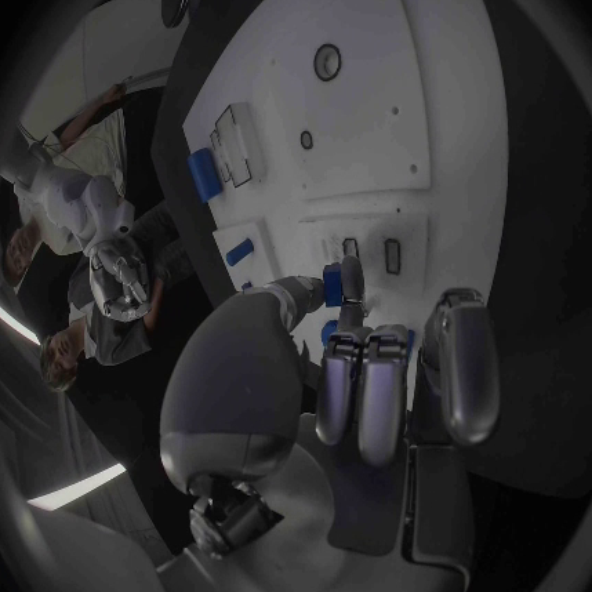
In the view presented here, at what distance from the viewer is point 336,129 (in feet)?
0.36

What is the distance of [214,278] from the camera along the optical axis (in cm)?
49.1

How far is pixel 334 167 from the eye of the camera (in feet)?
0.42

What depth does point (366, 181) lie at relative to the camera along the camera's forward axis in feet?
0.38

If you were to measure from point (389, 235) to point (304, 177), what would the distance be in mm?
81

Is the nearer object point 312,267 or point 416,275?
point 416,275

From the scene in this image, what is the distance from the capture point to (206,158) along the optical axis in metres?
0.22

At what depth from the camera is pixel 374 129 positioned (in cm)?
9.5

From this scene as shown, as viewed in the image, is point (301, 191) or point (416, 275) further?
point (301, 191)

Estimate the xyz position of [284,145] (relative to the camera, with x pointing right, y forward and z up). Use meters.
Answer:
(-0.012, 0.154, 0.112)

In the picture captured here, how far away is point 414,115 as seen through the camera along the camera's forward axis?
75 millimetres

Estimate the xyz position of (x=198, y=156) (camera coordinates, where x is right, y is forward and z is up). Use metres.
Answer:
(-0.135, 0.213, 0.153)

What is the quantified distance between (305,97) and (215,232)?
0.24 metres

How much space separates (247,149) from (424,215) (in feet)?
0.54

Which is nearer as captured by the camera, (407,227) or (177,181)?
(407,227)

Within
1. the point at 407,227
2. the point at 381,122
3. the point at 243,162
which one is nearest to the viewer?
the point at 381,122

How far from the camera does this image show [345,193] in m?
0.14

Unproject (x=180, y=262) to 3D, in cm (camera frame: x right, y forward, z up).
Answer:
(-54.4, 78.5, 12.9)

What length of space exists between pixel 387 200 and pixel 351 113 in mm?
55

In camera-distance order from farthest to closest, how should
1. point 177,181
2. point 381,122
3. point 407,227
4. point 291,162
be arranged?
point 177,181, point 291,162, point 407,227, point 381,122

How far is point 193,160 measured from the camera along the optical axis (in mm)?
213

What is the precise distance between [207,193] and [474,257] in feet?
0.98

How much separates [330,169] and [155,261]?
36.37 inches
